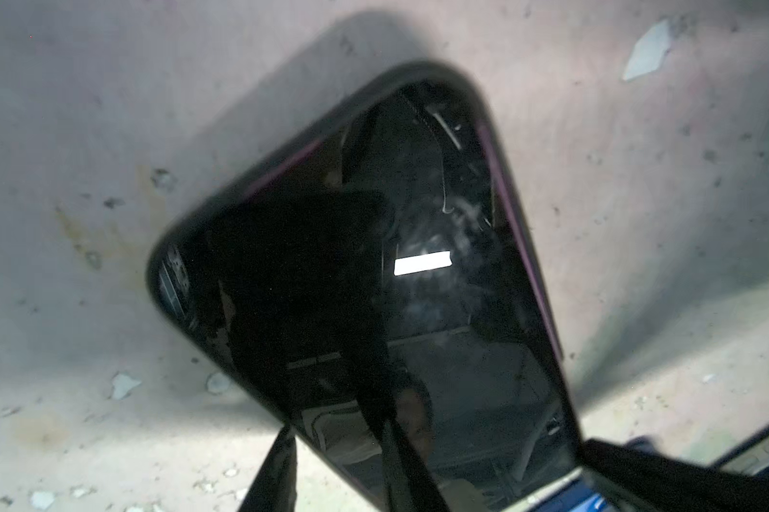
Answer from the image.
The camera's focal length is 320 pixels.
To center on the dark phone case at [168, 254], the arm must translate left.
